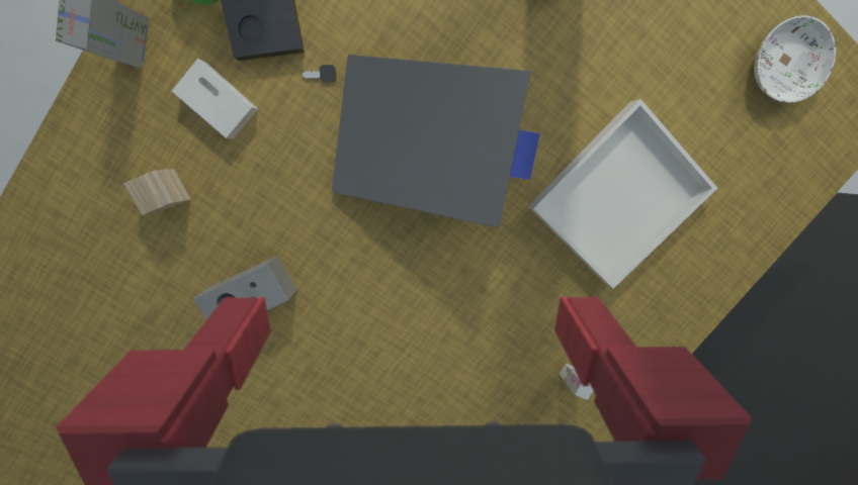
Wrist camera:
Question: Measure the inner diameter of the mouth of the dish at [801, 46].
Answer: 9.8 cm.

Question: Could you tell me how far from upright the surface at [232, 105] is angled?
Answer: 90 degrees.

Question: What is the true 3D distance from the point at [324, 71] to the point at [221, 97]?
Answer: 12.4 cm.

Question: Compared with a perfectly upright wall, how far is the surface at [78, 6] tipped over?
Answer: 90 degrees.

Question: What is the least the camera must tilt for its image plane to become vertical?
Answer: 77 degrees.

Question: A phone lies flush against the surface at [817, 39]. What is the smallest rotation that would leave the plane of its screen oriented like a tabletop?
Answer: 50 degrees.

